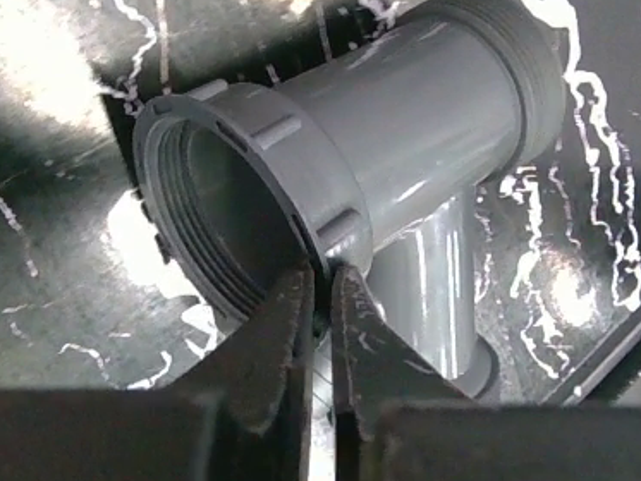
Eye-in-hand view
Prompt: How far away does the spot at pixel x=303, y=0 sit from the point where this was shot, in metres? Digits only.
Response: 0.194

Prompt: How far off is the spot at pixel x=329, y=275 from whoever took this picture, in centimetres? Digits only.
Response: 13.7

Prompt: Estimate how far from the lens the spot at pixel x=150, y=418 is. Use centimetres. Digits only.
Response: 3.4

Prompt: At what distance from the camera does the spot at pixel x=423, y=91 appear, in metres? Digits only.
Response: 0.163

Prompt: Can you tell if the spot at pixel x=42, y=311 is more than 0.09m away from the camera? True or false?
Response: true

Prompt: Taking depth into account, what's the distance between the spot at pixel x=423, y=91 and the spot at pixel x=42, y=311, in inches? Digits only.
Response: 4.5

